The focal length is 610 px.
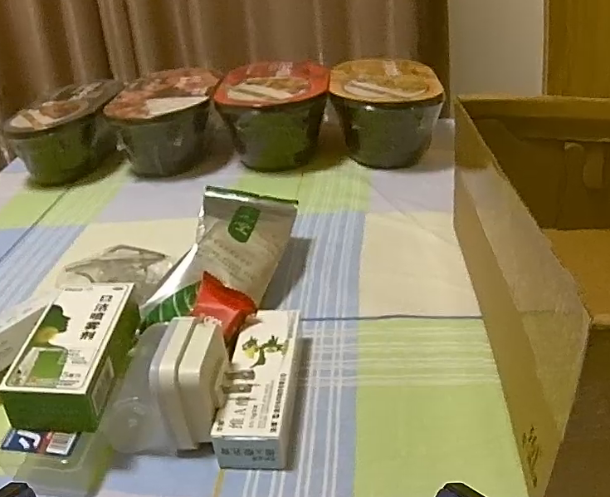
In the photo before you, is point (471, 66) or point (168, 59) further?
point (168, 59)

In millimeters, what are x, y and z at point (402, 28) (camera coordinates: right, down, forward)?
(268, -592, 1588)

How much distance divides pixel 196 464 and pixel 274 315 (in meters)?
0.124

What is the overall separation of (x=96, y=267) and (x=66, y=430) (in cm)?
18.4

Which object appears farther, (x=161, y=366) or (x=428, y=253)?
(x=428, y=253)

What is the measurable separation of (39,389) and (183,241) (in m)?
0.291

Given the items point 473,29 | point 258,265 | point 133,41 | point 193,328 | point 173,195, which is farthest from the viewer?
point 133,41

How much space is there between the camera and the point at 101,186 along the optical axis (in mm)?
726

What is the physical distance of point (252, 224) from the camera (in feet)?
1.603

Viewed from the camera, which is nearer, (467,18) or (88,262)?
(88,262)

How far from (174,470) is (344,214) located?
34.1 centimetres

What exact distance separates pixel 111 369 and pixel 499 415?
9.43 inches

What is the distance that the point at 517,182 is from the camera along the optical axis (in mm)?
545

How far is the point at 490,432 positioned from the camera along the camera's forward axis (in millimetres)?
352

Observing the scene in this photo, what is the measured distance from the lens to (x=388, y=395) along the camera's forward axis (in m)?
0.387

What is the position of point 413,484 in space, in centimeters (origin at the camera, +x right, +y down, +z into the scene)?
(6.2, 12.7, 32.1)

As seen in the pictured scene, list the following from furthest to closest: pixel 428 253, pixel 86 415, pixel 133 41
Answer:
pixel 133 41, pixel 428 253, pixel 86 415

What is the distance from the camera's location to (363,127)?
0.677 meters

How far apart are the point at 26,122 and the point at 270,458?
57.0 centimetres

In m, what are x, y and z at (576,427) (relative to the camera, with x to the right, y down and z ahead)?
(0.123, 0.075, 0.251)

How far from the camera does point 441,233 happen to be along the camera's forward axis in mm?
569

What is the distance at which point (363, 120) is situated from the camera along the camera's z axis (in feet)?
2.191

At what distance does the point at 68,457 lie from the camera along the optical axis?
31.0 cm
